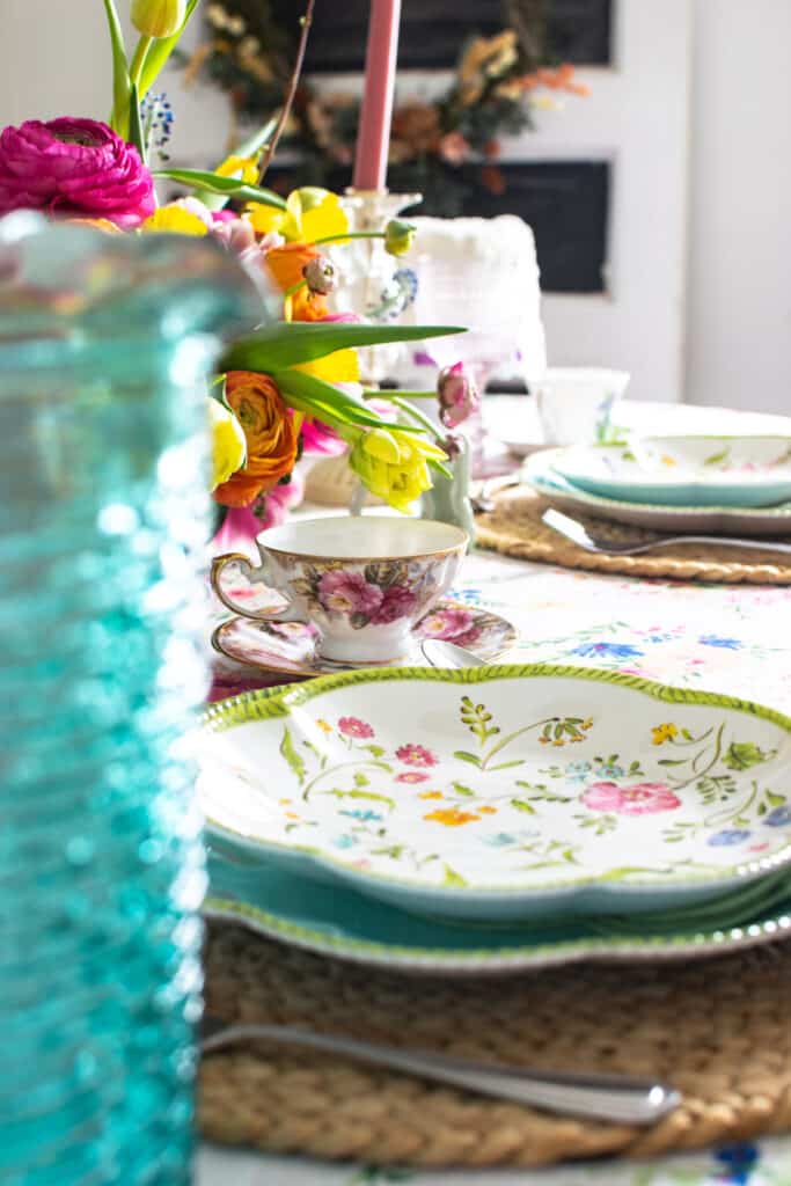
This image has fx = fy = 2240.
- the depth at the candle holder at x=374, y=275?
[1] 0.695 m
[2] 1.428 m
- 2
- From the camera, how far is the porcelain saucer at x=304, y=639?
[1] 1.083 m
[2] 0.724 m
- 1
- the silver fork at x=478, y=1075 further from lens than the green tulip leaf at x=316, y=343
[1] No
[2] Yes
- 1
